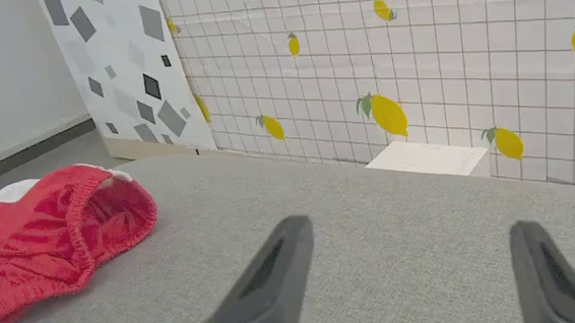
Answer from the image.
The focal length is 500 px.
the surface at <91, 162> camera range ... 1860mm
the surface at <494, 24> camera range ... 795mm
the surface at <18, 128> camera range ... 2028mm
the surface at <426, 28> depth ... 876mm
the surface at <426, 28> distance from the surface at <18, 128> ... 1660mm
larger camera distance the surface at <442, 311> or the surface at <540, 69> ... the surface at <540, 69>
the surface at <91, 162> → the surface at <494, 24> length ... 1467mm
